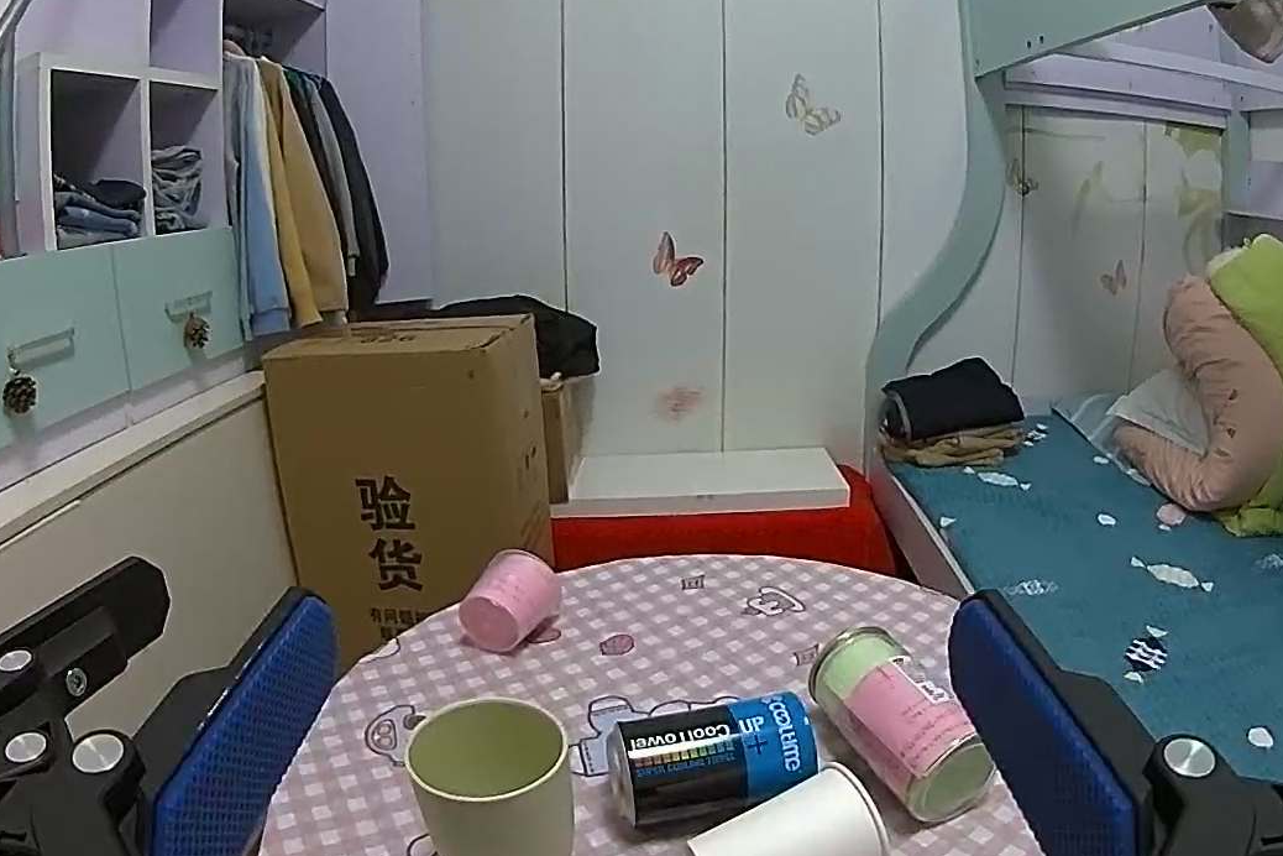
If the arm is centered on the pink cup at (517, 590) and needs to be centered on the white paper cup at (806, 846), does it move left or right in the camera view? Right.
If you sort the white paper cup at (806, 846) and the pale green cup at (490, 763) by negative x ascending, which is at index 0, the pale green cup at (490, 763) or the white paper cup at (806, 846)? The white paper cup.
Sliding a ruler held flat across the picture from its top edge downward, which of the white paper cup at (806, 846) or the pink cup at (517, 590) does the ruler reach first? The pink cup.
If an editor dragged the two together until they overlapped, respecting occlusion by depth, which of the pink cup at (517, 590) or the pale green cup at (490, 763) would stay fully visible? The pale green cup.
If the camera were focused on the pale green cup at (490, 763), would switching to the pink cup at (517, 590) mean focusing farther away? Yes.
